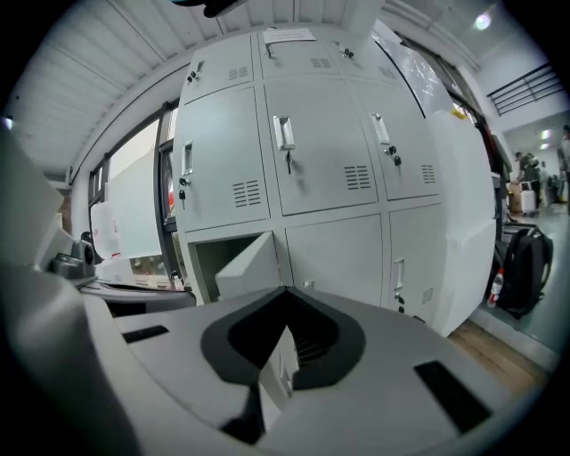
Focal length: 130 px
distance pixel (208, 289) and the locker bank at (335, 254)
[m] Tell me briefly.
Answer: It's about 0.407 m.
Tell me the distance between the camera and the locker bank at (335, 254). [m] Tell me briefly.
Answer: Depth: 0.338 m.
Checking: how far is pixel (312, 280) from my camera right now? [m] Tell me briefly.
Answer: Pixel (312, 280) sits about 0.344 m away.
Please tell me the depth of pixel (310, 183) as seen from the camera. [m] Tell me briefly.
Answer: Roughly 0.328 m.
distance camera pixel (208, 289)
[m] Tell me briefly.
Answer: Maybe 0.376 m.
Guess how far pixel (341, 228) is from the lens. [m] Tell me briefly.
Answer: 0.334 m or so.
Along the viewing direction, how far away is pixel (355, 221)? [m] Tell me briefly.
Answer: I'd estimate 0.332 m.
